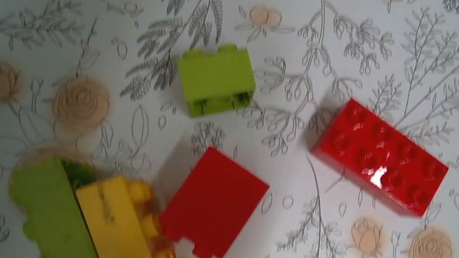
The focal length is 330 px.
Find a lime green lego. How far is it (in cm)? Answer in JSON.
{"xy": [217, 81], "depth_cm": 14.4}
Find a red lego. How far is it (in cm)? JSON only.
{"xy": [360, 145], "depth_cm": 16.4}
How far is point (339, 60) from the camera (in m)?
0.186
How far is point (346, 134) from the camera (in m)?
0.164
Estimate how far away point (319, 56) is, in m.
0.185
